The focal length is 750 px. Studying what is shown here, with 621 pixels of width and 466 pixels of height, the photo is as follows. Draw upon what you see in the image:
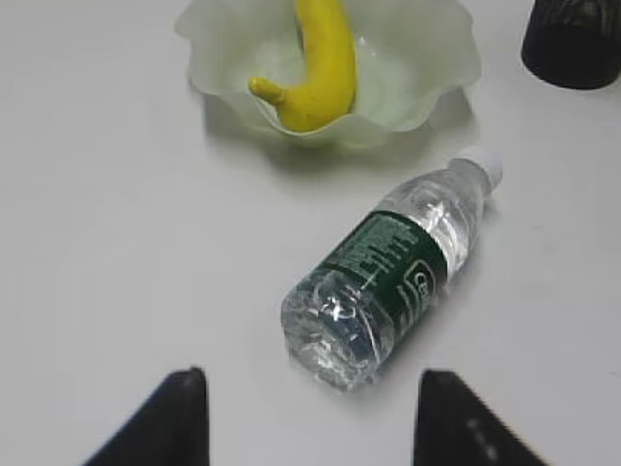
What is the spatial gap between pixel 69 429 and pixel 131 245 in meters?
0.122

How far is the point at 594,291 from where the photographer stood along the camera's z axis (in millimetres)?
450

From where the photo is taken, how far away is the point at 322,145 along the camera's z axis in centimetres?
51.9

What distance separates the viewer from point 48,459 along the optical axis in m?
0.367

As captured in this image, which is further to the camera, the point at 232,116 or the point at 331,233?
the point at 232,116

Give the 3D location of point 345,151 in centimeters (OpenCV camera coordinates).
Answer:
(2.4, -5.7, 52.4)

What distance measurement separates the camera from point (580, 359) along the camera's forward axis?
41.9 cm

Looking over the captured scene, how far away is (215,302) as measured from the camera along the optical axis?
433 millimetres

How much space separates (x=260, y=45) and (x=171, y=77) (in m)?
0.074

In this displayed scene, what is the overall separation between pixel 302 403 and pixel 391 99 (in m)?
0.260

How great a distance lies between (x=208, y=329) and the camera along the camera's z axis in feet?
1.379

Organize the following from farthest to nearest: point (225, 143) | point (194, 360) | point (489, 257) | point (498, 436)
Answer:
point (225, 143) > point (489, 257) > point (194, 360) > point (498, 436)

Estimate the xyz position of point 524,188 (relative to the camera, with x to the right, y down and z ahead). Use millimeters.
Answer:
(142, -30, 506)

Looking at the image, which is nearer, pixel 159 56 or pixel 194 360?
pixel 194 360

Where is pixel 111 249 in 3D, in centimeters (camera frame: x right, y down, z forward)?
(-12.1, 1.0, 45.6)

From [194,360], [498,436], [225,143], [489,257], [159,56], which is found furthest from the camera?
[159,56]

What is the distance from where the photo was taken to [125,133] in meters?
0.527

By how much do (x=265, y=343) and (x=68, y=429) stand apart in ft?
0.359

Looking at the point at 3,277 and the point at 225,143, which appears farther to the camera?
the point at 225,143

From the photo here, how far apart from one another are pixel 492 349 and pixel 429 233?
0.248 ft

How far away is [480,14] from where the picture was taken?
0.646 m

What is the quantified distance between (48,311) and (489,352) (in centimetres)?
24.6

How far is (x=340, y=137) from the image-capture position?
0.501 metres
